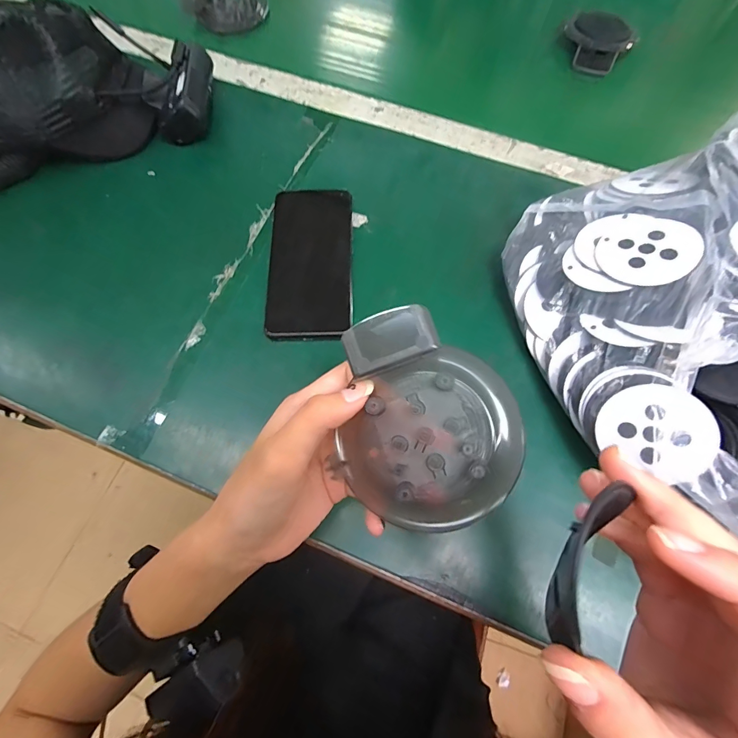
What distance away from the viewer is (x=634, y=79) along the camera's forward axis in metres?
0.68

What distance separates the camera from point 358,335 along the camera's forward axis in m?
0.18

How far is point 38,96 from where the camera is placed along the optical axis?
33.4 cm

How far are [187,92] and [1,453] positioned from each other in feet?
4.03

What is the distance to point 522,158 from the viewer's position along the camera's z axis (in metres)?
0.39

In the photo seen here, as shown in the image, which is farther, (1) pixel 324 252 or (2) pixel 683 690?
(1) pixel 324 252

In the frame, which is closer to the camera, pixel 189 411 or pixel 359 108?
pixel 189 411

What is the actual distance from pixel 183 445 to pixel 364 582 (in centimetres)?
24.8

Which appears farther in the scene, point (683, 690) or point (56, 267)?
point (56, 267)

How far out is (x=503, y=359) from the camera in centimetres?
31.6

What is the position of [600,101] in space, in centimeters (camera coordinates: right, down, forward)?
(43.7, -50.4, 71.6)

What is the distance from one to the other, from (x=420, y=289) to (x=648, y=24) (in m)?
0.65

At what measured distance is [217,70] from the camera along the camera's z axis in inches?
16.51

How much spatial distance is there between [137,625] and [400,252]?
332 mm

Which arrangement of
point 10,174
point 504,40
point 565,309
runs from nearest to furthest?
point 565,309, point 10,174, point 504,40

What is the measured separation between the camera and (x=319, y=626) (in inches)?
14.72

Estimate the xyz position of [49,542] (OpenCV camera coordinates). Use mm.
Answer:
(-829, 450, 983)

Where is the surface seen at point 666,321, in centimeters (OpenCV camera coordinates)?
(19.6, -3.1, 25.1)

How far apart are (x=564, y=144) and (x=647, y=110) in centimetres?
14.2

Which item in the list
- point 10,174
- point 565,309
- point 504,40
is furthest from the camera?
point 504,40

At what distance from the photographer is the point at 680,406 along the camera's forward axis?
232 millimetres

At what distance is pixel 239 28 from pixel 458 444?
0.58 meters

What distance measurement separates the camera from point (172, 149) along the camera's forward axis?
38.8 centimetres
